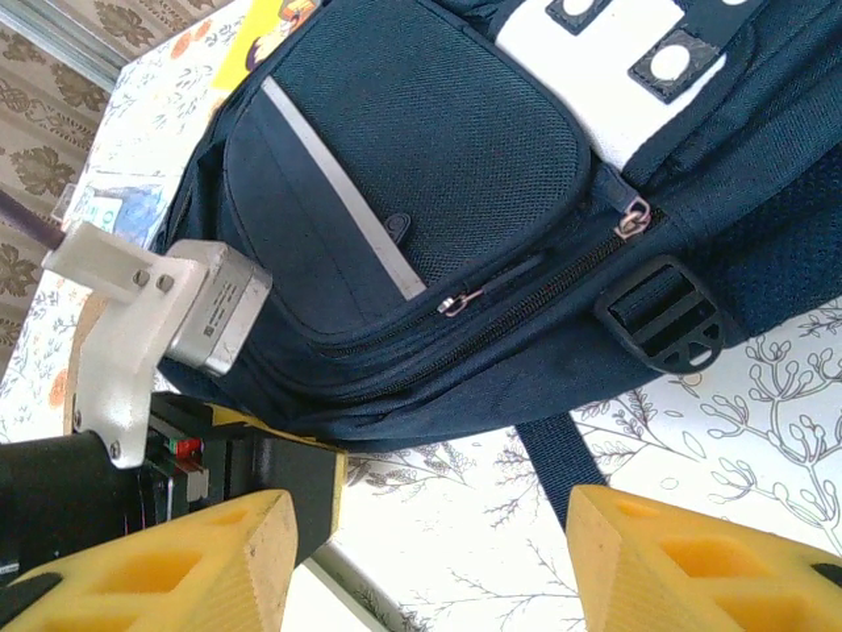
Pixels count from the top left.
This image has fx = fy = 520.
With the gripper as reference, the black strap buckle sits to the right.
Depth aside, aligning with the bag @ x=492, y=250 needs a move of 1.0 in right and 0.4 in up.
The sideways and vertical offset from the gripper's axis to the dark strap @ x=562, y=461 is 2.2 in right and 2.9 in down.
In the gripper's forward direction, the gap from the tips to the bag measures 4.8 in.
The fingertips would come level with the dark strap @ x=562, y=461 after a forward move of 3.9 in.
